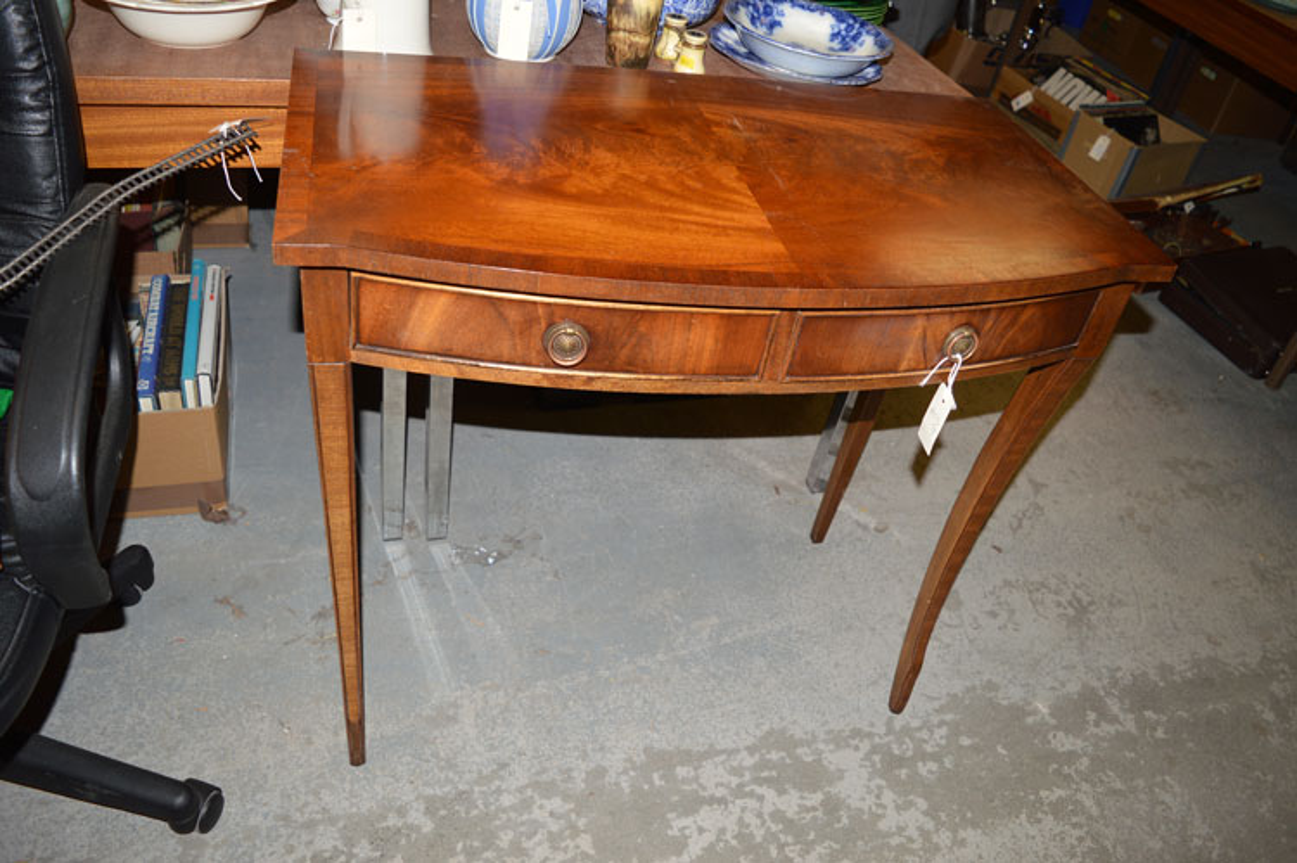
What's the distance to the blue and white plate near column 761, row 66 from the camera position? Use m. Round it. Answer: 1.92 m
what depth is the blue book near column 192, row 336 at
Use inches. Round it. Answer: 83 in
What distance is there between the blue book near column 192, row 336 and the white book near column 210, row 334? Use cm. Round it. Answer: 3 cm
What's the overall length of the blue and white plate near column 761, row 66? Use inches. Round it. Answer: 9 in
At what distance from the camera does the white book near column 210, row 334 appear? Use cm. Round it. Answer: 213 cm
